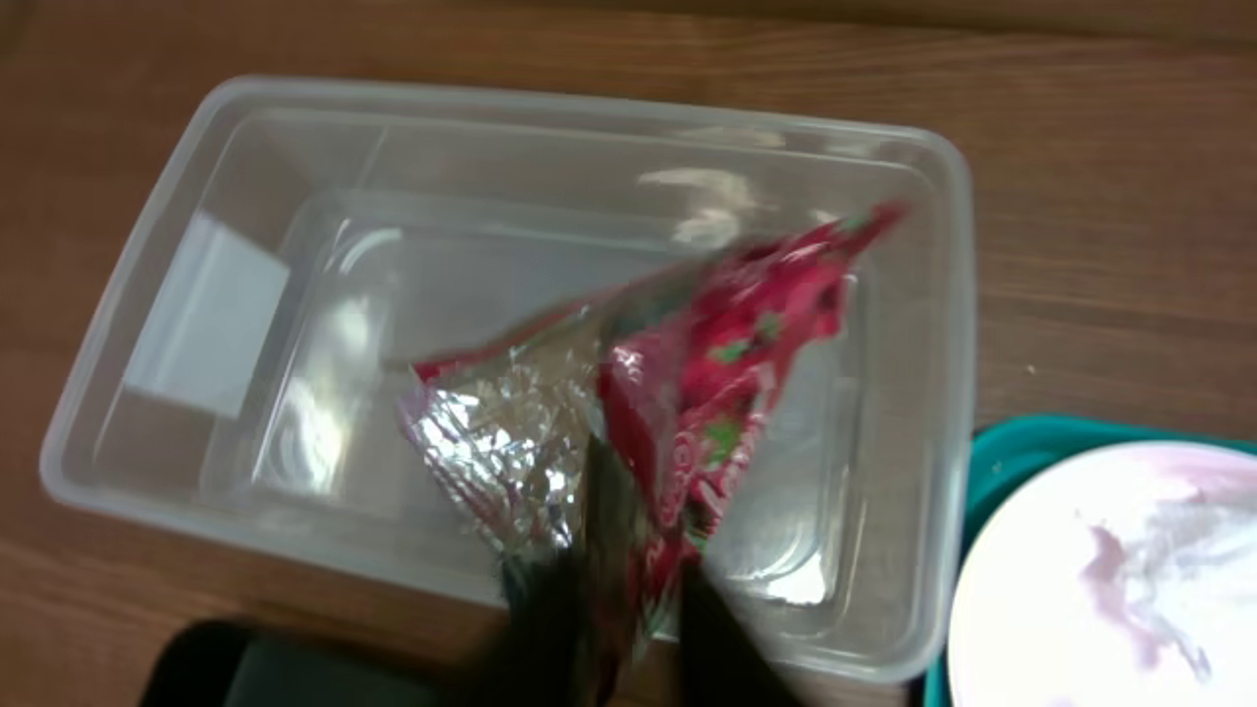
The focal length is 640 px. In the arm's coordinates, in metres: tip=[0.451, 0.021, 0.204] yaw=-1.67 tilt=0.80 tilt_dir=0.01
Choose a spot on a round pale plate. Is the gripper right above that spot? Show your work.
Round pale plate: at (1041, 651)
Spot straight below the gripper: (678, 580)
Offset right in the picture: about 0.147 m
Offset up in the picture: about -0.028 m
Picture right, in the arm's axes = (cos(yaw), sin(yaw)) = (cos(-1.67), sin(-1.67)) = (-0.099, -0.995)
Picture up, in the arm's axes = (-sin(yaw), cos(yaw)) = (0.995, -0.099)
Move = offset right * picture right + offset up * picture up = 0.147 * (-0.099, -0.995) + (-0.028) * (0.995, -0.099) = (-0.042, -0.143) m
Target = tip + move = (0.451, 0.021) + (-0.042, -0.143) = (0.409, -0.122) m
Distance to move = sqrt((-0.042)^2 + (-0.143)^2) = 0.149 m
Lined up (within 0.02 m)? 0.149 >= 0.02, so no
